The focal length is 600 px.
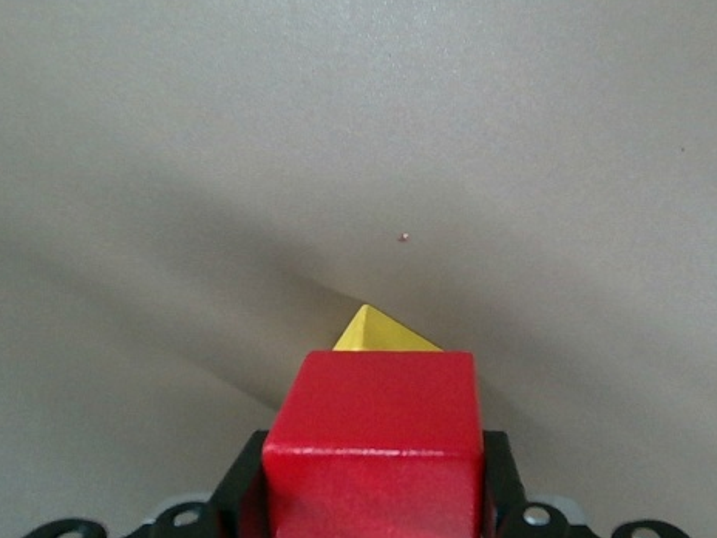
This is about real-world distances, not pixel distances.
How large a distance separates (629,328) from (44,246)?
0.778 feet

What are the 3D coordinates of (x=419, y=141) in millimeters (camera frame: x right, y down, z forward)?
(24, -49, 227)

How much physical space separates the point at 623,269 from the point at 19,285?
242 millimetres

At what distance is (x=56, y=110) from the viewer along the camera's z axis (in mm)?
232

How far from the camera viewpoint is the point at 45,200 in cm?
24.1

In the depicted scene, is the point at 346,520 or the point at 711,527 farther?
the point at 711,527

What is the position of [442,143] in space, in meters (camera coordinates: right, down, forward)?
(0.033, -0.049, 0.226)

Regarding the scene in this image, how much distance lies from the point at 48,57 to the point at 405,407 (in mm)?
186

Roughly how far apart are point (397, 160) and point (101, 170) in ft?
0.373

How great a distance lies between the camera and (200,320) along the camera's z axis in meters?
0.249

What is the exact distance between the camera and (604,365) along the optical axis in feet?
0.802

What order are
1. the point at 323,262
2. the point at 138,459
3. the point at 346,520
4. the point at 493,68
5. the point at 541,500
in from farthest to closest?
the point at 138,459
the point at 323,262
the point at 493,68
the point at 346,520
the point at 541,500

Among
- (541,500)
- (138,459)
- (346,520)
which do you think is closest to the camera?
(541,500)

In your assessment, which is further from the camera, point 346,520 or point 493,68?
point 493,68

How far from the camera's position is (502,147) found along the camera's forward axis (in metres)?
0.226

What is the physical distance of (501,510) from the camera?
12.1cm

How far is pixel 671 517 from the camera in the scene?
0.852ft

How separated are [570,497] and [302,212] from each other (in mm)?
169

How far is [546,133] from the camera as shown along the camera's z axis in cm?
22.3

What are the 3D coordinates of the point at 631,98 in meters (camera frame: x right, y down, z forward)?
(0.105, -0.066, 0.218)

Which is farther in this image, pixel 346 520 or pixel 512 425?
pixel 512 425

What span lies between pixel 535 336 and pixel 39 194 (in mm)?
203

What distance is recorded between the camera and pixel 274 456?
0.458 ft
